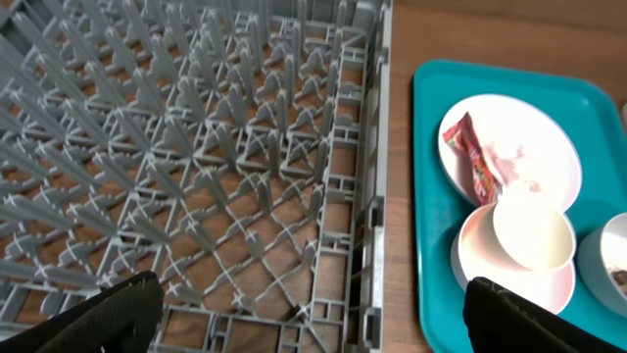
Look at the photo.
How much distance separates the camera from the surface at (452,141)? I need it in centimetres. 42.2cm.
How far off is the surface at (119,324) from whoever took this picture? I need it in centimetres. 7.5cm.
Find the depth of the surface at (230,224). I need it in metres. 0.364m.
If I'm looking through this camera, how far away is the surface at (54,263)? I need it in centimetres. 33.0cm.
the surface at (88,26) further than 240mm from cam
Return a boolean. True
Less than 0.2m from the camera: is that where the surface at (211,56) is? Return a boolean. False
